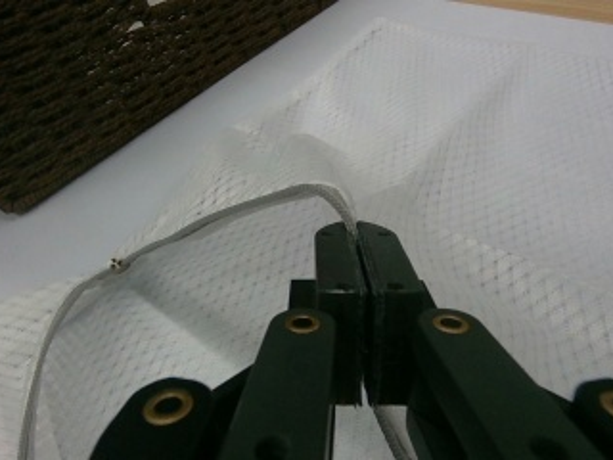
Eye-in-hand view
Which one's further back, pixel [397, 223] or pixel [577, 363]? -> pixel [397, 223]
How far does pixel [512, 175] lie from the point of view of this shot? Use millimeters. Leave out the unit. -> 221
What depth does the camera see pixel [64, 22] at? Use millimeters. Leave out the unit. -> 245
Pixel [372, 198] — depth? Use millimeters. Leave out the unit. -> 226
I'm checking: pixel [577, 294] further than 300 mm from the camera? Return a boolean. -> false
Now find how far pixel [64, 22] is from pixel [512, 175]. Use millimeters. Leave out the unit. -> 270
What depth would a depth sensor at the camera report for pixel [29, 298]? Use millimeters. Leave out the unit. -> 216
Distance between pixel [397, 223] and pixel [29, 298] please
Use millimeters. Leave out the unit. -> 192
